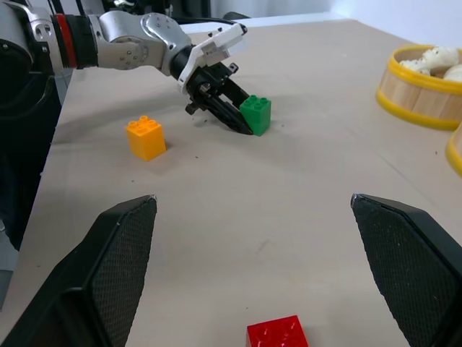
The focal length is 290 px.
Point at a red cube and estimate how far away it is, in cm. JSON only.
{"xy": [284, 332], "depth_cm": 15.6}
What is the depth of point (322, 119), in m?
0.391
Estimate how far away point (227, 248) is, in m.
0.235
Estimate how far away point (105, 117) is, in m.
0.394
